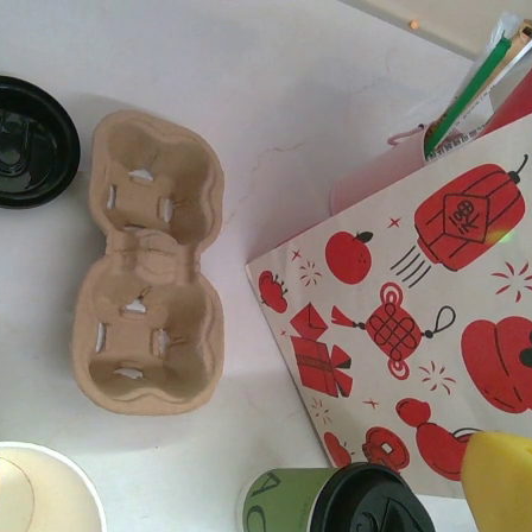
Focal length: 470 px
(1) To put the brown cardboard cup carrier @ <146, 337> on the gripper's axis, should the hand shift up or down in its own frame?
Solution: Move the gripper down.
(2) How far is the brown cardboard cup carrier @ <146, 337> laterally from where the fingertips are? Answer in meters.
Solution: Best guess: 0.058 meters to the left.
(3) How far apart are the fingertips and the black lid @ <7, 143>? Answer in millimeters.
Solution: I estimate 304 millimeters.
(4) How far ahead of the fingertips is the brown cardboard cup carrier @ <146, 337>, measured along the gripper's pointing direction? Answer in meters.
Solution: Approximately 0.226 meters.
